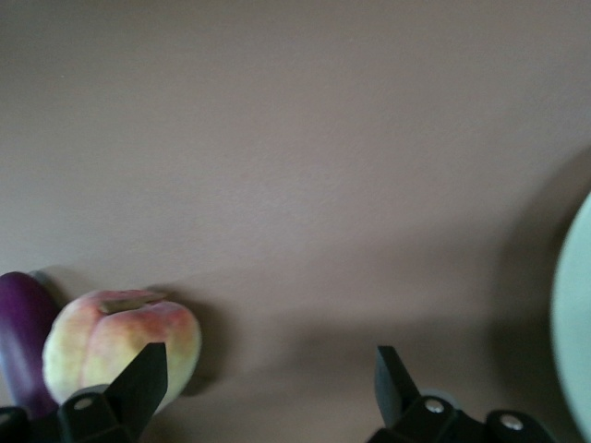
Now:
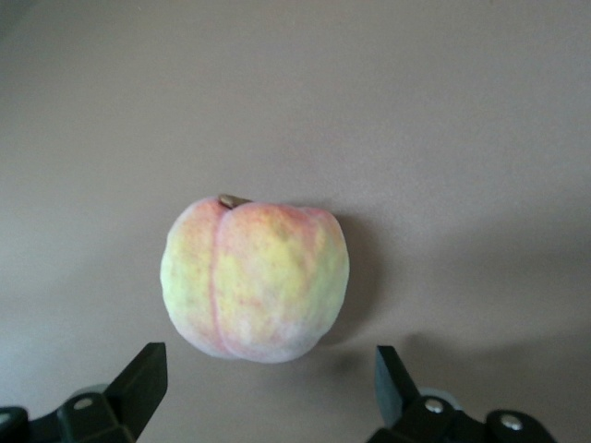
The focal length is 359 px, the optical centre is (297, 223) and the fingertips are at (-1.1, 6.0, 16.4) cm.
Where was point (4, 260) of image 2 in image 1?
out of view
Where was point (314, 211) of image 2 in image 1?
[172, 317]
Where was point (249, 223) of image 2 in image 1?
[115, 335]
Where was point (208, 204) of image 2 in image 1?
[89, 308]
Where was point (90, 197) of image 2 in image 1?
out of view
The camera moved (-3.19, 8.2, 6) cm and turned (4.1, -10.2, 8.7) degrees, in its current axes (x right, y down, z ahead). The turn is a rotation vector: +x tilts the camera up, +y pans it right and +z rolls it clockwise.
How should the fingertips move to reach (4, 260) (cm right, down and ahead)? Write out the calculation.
Match in image 1: out of view, so can't triangulate
Depth ~ 29.3 cm
Right of the camera ~ -24.3 cm
Down from the camera ~ 3.1 cm
Offset = (right, down, depth) - fingertips = (-24.3, 3.1, 29.3) - (-1.1, 6.0, 16.4) = (-23.2, -2.9, 12.9) cm
Would closing now pinch that exact spot? no
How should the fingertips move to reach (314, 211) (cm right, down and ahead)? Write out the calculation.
Match in image 1: (172, 317)
Lens distortion: small
Without the rotation = (172, 317) rotated by (-4.1, 10.2, -8.7) degrees = (255, 353)
Disparity in y = 353 - 211 = 142 px
Pixels from centre = 353 - 223 = 130 px
Depth = (focal length * move down - pixels from centre * move ahead) / disparity = (359 * 8.2 - 130 * 6) / 142 = (2943.8 - 780) / 142 = 2163.8 / 142 = 15.2 cm
Right of the camera = (x - centre x) * depth / focal length = (314 - 297) * 15.2 / 359 = 0.7 cm
Down from the camera = (y - centre y) * depth / focal length = (211 - 223) * 15.2 / 359 = -0.5 cm
Offset = (right, down, depth) - fingertips = (0.7, -0.5, 15.2) - (-1.1, 6.0, 16.4) = (1.8, -6.5, -1.2) cm
Would closing now pinch that exact spot? no
